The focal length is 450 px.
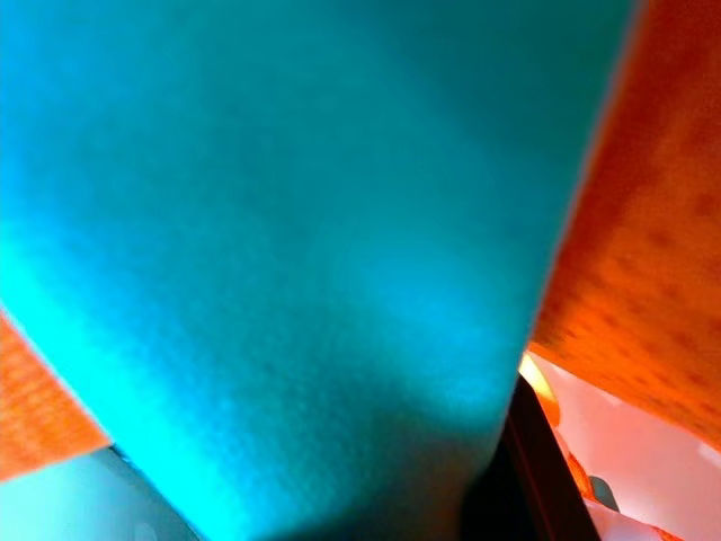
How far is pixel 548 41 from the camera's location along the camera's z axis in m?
0.040

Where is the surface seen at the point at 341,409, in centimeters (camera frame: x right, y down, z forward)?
(-0.1, 1.5, 4.9)

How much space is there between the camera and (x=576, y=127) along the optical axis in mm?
47

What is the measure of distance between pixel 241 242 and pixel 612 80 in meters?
0.040

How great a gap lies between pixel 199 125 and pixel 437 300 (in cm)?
3.0

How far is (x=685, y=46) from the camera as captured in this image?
0.041 meters

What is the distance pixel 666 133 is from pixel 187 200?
4.9cm

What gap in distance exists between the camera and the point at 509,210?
0.049 meters

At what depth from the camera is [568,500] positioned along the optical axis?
0.199ft

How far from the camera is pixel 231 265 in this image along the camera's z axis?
4.2 centimetres

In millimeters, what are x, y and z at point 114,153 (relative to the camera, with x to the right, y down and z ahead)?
(-20, -9, 36)

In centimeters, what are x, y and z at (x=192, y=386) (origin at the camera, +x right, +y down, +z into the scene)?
(-1.6, 1.1, 4.4)

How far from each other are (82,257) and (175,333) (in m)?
0.011

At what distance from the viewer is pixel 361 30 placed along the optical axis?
0.119 feet

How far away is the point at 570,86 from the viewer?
0.146 feet

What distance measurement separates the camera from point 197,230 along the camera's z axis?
0.041 meters

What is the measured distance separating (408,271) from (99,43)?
0.033 m
